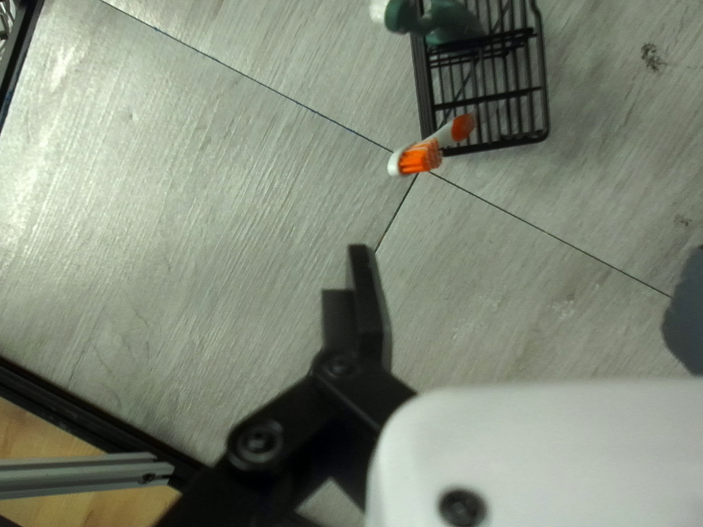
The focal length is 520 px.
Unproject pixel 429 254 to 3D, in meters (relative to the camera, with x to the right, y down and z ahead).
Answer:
(0.058, -0.007, 0.400)

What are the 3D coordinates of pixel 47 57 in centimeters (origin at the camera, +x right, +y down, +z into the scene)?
(-23.1, -15.7, 38.3)

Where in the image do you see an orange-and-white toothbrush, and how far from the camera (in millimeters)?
(421, 160), 236 millimeters

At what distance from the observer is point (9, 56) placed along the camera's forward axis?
1.269 ft

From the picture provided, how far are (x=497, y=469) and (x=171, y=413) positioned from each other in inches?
16.52

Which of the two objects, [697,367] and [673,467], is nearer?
[673,467]

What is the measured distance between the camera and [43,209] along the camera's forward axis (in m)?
0.41

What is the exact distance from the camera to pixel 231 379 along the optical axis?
1.415ft

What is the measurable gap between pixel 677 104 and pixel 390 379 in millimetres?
362

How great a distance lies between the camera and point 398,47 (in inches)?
14.57

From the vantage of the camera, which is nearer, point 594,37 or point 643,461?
point 643,461

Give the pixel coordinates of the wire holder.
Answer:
[498, 140]

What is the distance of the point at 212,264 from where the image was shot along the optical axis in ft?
1.35

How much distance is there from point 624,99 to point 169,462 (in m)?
0.44

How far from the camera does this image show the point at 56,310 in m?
0.43

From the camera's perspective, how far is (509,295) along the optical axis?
0.40m

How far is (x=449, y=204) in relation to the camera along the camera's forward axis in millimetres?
392

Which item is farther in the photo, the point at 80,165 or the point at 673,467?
the point at 80,165

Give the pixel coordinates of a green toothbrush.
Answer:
(451, 24)

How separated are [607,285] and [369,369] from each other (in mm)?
343
